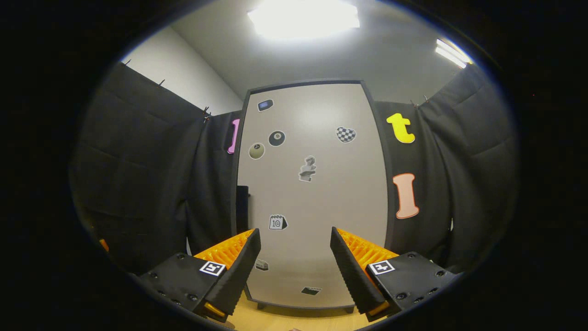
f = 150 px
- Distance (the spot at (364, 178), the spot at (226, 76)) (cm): 254.8
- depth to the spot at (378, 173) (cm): 28.7
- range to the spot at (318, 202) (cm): 30.4
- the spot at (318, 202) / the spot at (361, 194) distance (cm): 9.5
